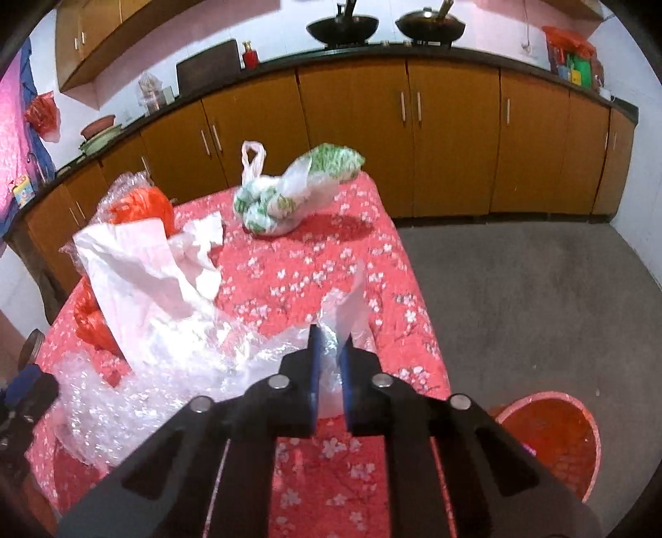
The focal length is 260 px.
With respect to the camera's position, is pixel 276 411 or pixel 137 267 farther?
pixel 137 267

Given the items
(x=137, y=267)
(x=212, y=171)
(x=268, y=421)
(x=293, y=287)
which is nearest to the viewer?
(x=268, y=421)

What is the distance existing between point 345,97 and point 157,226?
80.4 cm

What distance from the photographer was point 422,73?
63.6 cm

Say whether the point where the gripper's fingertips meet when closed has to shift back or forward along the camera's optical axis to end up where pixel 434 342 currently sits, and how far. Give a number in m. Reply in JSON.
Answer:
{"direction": "forward", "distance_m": 0.034}

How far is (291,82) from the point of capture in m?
0.698

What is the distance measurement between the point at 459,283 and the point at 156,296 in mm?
881

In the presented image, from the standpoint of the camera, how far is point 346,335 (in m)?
0.107

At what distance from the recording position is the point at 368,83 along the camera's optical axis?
691mm

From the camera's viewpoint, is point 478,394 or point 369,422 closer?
point 369,422

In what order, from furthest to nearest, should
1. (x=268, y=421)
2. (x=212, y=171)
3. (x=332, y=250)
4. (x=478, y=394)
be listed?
(x=212, y=171), (x=478, y=394), (x=332, y=250), (x=268, y=421)

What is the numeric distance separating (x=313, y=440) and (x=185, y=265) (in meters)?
0.197

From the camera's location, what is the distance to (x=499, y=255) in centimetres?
86.9

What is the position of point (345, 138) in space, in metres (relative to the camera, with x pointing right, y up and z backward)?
(0.058, 0.479, -0.836)

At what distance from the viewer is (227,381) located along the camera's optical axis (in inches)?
5.72

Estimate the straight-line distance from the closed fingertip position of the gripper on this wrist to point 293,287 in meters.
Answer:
0.090

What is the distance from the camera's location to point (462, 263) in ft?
2.884

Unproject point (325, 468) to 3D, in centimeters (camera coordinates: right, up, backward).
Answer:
(-0.2, -10.4, -10.4)

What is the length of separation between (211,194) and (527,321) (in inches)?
52.21

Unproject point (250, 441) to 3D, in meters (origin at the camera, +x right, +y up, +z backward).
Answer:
(-0.020, -0.043, -0.051)

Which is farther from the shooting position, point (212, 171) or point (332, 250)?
point (212, 171)

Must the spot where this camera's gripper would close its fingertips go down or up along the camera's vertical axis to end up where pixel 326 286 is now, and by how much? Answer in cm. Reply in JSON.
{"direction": "up", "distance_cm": 2.3}

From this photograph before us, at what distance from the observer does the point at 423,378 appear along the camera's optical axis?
0.449 feet

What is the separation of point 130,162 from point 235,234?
115.1 cm

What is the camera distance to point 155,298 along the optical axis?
0.154m

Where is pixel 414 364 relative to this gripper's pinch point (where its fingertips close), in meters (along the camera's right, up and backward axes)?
(0.052, -0.022, -0.015)

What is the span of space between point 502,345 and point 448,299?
24.8cm
